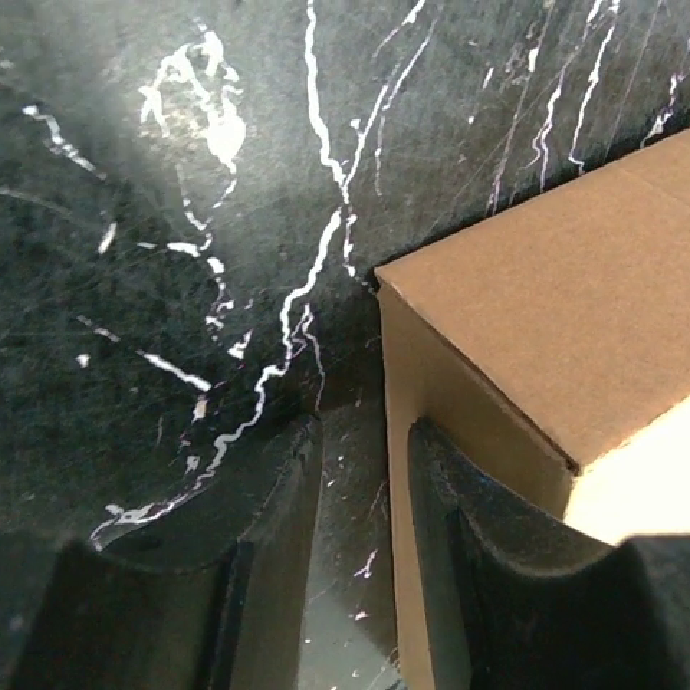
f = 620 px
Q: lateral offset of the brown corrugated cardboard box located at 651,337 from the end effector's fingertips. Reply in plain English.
Measured sideways from the fingers, the position of the brown corrugated cardboard box located at 651,337 is 0.054 m to the right.

